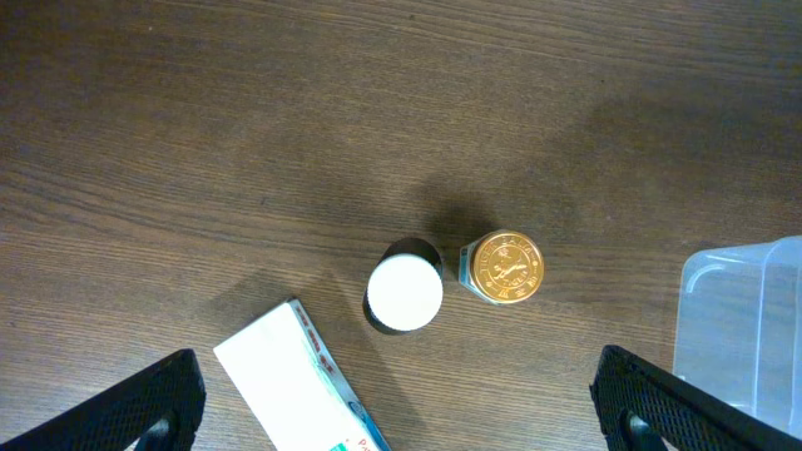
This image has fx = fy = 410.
<question>hand lined up w/ the gold-lidded jar to within 4 centimeters?</question>
<answer>no</answer>
<question>hand lined up w/ the white cap to within 4.6 centimeters?</question>
<answer>yes</answer>
<question>how far till the fingertips are even with the white cap</question>
<answer>about 6.4 centimeters</answer>
<question>Estimate how far from the lens the gold-lidded jar is.</question>
<answer>about 21.9 centimeters</answer>
